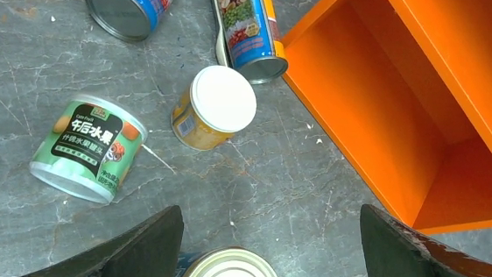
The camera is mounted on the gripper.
Which is closer to the manipulator's fingertips, the yellow white-lidded can at (x=218, y=106) or the tin at (x=245, y=3)? The yellow white-lidded can
